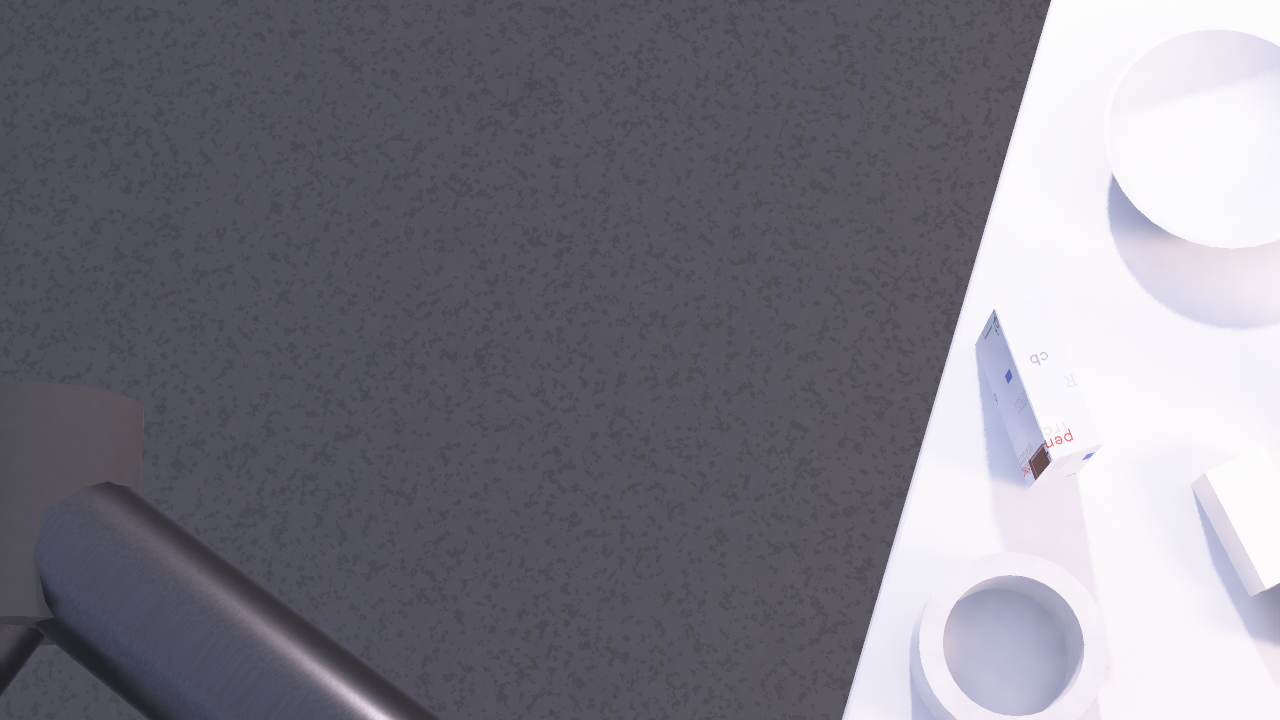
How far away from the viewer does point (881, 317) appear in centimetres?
216.0

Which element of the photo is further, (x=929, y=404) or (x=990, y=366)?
(x=929, y=404)

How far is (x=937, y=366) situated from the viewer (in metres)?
2.144

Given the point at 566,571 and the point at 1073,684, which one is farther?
the point at 566,571

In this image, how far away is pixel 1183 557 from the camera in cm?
113.2

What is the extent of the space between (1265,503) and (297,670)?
0.604 metres

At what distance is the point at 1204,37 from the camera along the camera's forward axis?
3.896ft

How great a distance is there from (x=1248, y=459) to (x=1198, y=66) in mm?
247

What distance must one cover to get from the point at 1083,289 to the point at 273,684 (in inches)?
24.31

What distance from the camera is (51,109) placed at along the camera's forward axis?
2.244 meters

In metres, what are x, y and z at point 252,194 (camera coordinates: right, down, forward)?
(-0.431, -0.184, 2.212)

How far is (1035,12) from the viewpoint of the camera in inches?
88.63

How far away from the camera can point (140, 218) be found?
2.207m

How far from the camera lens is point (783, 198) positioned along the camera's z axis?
219.8 cm

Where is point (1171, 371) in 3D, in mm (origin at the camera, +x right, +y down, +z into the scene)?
(310, 7, 1162)

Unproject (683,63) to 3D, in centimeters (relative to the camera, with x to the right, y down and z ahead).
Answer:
(4.9, -33.4, 224.3)

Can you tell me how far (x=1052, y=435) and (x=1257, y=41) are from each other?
0.959 ft

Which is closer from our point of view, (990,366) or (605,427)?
(990,366)

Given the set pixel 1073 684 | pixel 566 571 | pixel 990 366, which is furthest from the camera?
pixel 566 571

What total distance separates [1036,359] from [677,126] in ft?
3.866

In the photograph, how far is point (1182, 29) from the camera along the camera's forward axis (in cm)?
118.4

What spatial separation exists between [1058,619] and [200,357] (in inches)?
50.16

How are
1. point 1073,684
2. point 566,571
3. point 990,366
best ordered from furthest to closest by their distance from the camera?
point 566,571, point 990,366, point 1073,684
